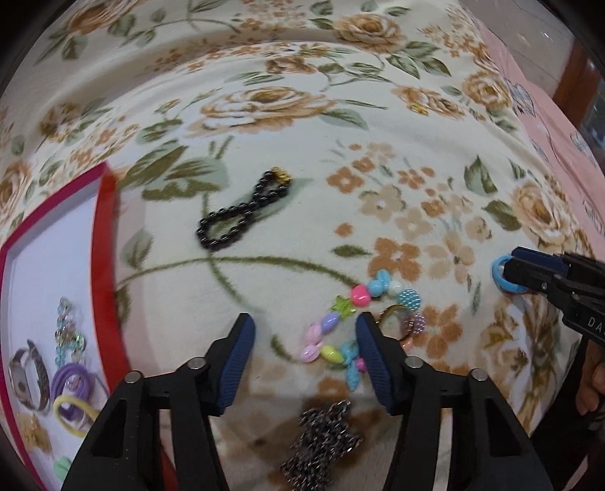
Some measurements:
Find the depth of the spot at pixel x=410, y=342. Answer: Roughly 111 millimeters
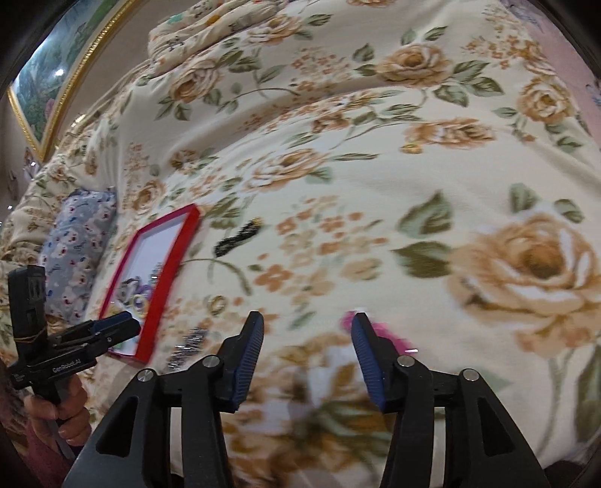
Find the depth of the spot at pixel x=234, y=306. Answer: Roughly 227 millimeters
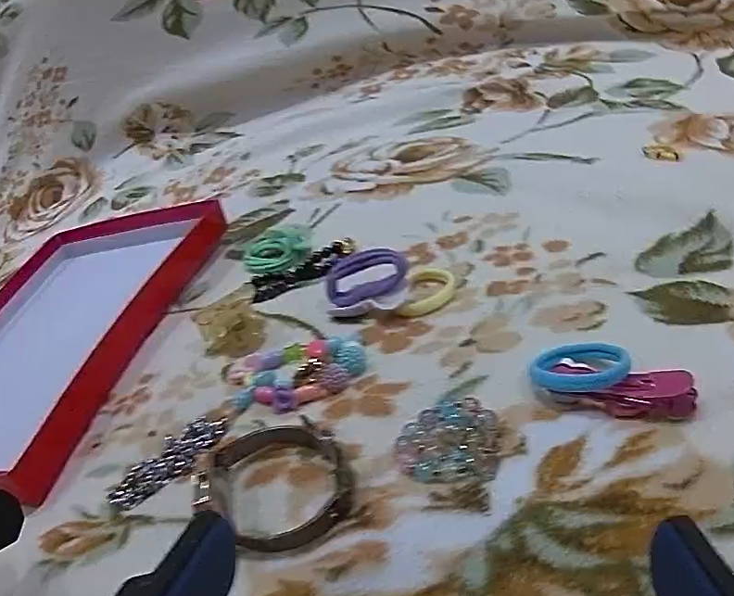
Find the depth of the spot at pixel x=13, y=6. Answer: Roughly 673 millimeters
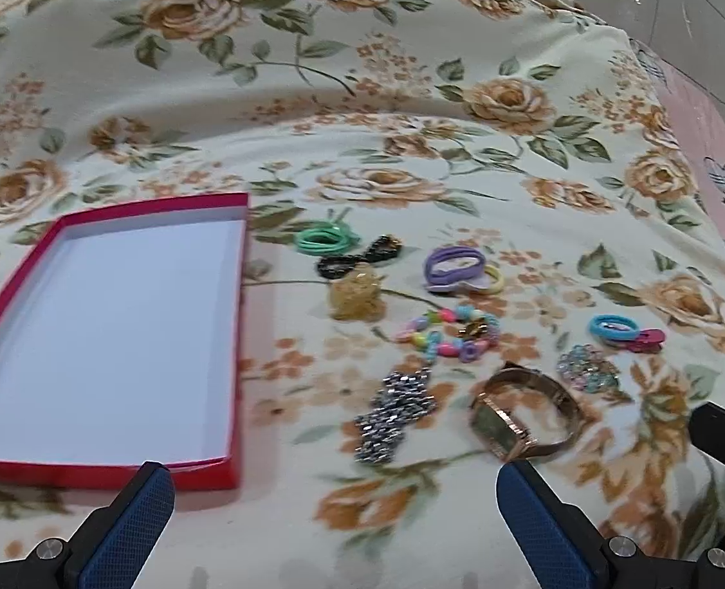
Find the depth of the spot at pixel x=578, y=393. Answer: Roughly 209 millimeters
